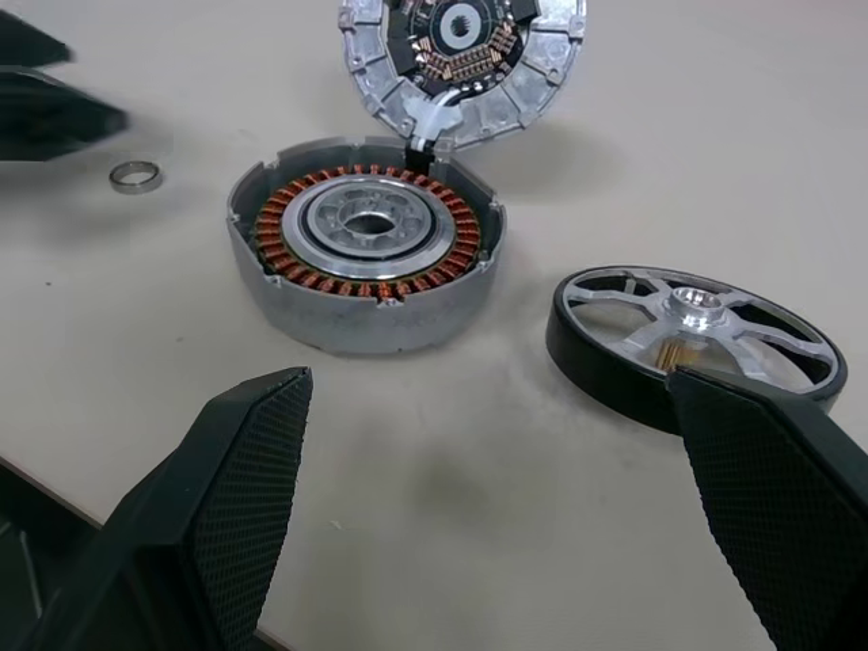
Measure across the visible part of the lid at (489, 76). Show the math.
Physical size: about 8.2 cm
Edge pixels: (353, 76), (566, 76)
Size in pixels = 566 - 353 = 213 px
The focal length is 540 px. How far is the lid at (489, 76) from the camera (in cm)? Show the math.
Depth = focal length * physical size / size in pixels = 540 * 8.2 / 213 = 20.8 cm
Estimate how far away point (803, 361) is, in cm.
15.8
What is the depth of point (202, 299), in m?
0.189
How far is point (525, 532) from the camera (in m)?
0.140
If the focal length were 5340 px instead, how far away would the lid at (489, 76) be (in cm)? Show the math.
Depth = focal length * physical size / size in pixels = 5340 * 8.2 / 213 = 205.6 cm
